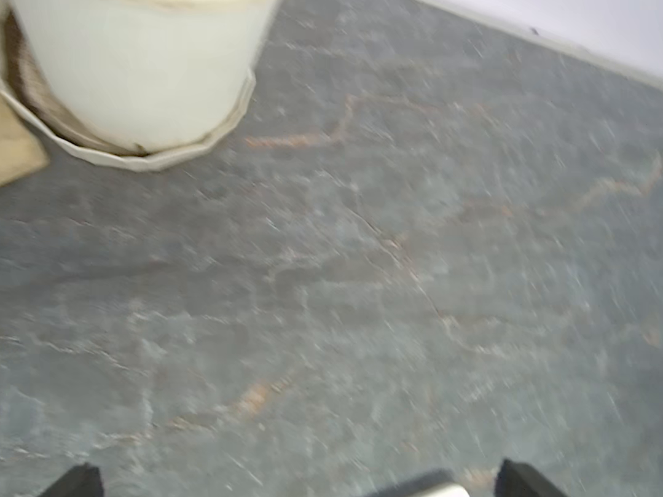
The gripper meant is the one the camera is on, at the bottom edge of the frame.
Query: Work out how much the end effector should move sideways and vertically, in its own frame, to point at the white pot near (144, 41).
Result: 62mm to the left, 84mm up
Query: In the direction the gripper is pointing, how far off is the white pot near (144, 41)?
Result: 132mm
